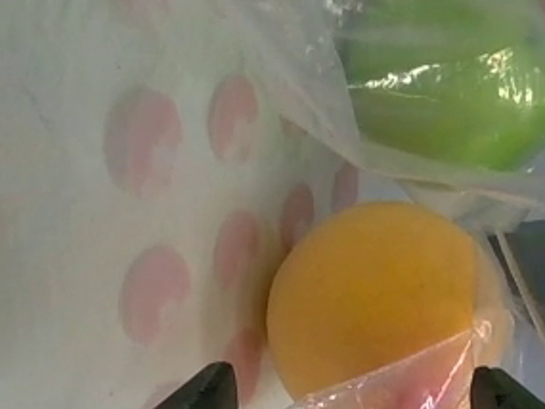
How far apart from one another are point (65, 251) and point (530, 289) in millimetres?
163

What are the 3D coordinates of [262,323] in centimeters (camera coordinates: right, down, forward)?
(-0.3, 4.1, 25.4)

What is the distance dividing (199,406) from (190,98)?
0.10m

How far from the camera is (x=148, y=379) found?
7.90 inches

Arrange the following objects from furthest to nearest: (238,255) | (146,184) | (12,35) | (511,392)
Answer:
(238,255) > (146,184) > (12,35) > (511,392)

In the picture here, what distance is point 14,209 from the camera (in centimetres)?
15.6

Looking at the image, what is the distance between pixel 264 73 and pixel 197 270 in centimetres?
6.4

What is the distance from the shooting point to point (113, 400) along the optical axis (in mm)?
190

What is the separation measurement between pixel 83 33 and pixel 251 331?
0.12 m

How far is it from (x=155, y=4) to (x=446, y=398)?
0.12 meters

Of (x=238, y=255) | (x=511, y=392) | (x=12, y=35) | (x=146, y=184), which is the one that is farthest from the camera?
(x=238, y=255)

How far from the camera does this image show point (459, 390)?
0.20m

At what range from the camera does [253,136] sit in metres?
0.23

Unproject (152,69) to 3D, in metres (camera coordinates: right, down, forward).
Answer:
(-0.028, -0.032, 0.188)

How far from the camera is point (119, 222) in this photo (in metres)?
0.18

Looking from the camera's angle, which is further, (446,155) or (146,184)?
(446,155)

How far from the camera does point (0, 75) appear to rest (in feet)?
0.49

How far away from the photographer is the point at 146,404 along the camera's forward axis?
20.1 cm

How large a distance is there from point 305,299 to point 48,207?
0.262ft

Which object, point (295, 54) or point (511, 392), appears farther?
point (295, 54)

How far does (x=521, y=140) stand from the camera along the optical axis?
0.869 feet

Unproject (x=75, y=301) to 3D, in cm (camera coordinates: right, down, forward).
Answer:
(-4.4, 2.2, 17.4)

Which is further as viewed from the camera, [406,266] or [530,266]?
[530,266]
